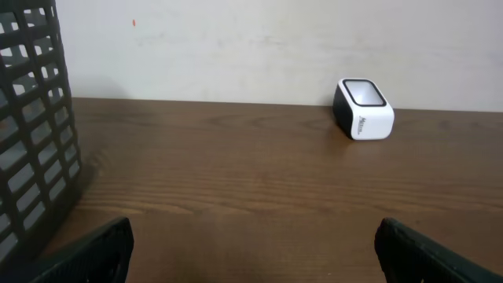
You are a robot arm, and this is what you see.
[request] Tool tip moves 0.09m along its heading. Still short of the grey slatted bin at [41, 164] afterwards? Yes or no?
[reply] yes
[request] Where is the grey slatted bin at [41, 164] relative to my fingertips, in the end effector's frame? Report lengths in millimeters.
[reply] left: 191, down: 47 and forward: 125
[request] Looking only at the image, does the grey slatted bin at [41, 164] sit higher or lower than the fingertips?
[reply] higher
